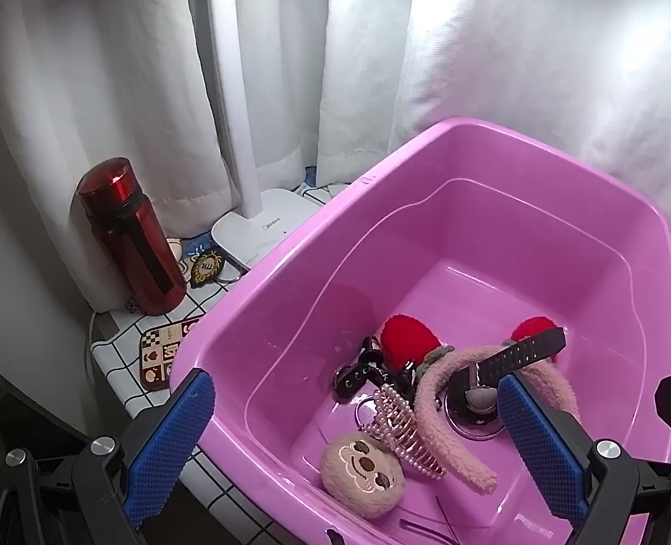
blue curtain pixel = Can't see any blue curtain.
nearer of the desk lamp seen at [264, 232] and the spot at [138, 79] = The spot at [138, 79].
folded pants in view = NO.
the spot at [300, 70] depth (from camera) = 44.7 centimeters.
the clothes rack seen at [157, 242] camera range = Not in view.
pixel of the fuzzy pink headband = [446, 434]
